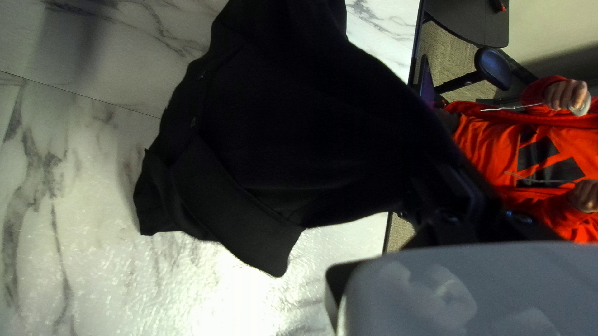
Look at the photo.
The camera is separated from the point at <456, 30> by 1142 mm.
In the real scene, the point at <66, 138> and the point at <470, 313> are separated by 480 mm, point to point.
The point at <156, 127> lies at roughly 467 mm from the camera.
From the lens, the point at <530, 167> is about 1168 mm away.
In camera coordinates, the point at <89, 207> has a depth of 426 mm.
